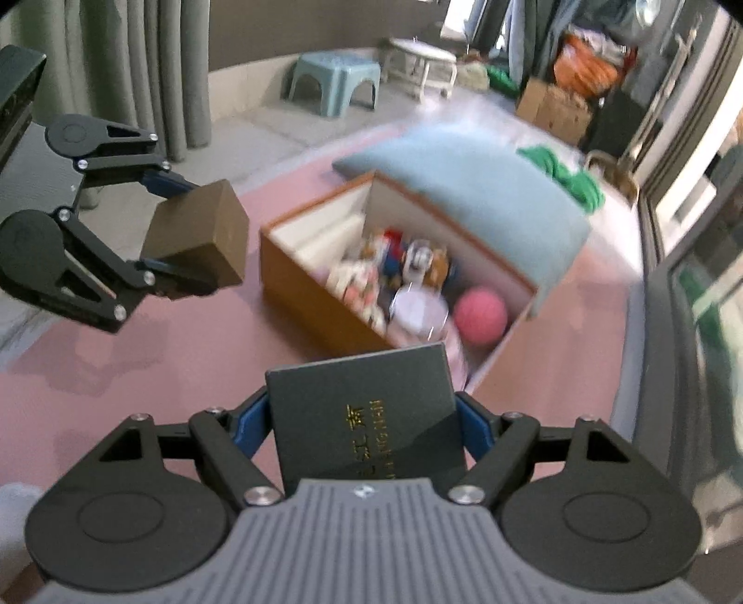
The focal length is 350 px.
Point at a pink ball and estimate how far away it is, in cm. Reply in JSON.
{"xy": [480, 313], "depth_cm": 42.6}
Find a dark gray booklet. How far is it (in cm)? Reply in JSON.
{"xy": [361, 414], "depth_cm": 11.3}
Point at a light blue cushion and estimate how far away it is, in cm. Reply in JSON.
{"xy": [469, 190], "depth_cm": 48.3}
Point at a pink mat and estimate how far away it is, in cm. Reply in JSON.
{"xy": [195, 363], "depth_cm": 37.3}
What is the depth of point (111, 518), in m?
0.041
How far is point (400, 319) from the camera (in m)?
0.404
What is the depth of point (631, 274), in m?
0.701
